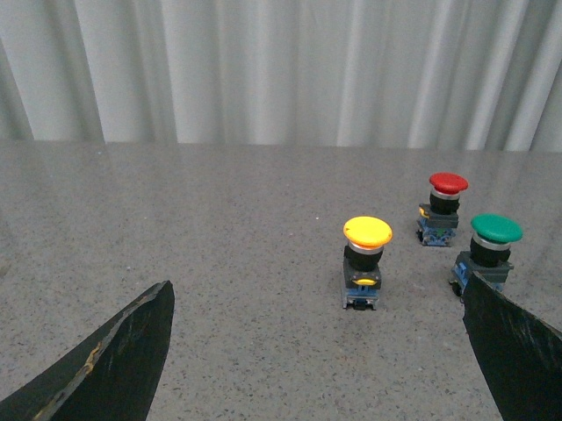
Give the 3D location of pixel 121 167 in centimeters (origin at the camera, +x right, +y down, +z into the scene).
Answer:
(-26.6, -8.0, 58.5)

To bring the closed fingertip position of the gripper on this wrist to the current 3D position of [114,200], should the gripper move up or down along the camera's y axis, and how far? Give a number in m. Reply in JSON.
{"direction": "up", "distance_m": 0.043}

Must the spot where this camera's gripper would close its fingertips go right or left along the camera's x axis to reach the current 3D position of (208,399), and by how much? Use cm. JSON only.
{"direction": "left", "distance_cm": 5.7}

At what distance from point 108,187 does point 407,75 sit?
21.45 inches

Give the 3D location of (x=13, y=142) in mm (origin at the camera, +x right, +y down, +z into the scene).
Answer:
(-545, -150, 709)

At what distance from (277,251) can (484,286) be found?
0.29 m

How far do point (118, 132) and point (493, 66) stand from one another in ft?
2.32

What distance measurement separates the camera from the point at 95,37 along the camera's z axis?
1.999ft

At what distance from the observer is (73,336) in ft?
0.90

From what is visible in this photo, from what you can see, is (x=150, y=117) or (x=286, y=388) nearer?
(x=286, y=388)

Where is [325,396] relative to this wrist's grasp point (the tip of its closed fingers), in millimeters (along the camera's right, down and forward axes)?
(21, 99, 130)

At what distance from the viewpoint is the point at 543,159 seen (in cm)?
63.5

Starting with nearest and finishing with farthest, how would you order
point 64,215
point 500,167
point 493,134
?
point 64,215
point 500,167
point 493,134

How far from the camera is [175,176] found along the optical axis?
55.2 centimetres

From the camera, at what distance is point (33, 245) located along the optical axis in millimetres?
385

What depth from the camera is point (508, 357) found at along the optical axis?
8.1 centimetres

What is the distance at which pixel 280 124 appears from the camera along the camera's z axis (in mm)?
679

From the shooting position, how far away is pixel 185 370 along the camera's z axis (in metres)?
0.25

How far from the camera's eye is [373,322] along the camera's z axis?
290 millimetres

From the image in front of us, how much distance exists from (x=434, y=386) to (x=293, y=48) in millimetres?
572

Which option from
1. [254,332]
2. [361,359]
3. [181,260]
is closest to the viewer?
[361,359]

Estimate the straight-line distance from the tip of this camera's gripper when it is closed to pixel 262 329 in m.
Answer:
0.20

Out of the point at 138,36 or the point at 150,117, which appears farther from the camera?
the point at 150,117

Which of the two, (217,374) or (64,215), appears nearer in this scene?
(217,374)

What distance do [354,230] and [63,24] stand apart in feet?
2.20

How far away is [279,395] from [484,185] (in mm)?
464

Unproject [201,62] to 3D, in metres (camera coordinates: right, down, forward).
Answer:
(-0.144, -0.279, 0.635)
